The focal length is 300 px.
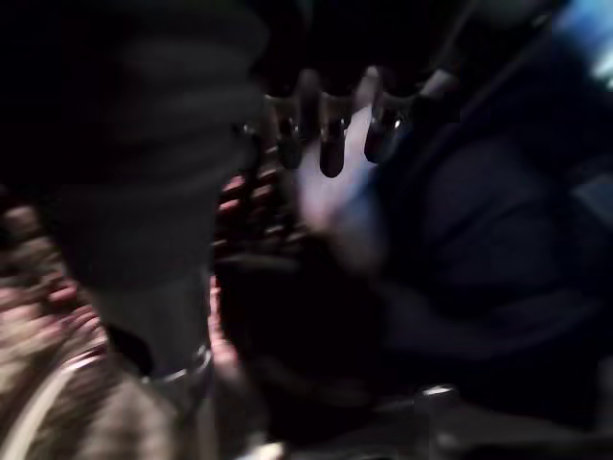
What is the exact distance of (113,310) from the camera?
7.2 centimetres

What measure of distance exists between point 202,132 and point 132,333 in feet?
0.175

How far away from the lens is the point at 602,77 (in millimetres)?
197

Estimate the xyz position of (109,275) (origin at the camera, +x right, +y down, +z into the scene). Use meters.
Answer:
(-0.039, 0.007, 0.065)

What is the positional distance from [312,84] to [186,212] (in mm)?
101

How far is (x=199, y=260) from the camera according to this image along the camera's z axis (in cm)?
7.4

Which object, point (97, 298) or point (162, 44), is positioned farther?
point (97, 298)

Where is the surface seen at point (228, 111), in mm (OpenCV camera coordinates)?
(-12, -25, 57)

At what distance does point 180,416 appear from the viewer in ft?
0.335

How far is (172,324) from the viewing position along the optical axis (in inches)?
3.03

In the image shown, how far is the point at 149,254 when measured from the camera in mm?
64

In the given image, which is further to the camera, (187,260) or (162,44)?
(187,260)

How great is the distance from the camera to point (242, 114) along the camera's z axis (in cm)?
6.1

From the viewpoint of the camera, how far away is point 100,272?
2.56 inches

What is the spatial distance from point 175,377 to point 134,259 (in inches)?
1.62

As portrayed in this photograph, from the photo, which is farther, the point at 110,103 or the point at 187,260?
the point at 187,260

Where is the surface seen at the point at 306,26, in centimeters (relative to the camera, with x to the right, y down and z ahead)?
(0.3, -4.3, 6.0)

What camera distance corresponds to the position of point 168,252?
2.62 inches

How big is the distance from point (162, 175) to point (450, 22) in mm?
65

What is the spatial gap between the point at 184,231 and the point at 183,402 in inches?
2.44
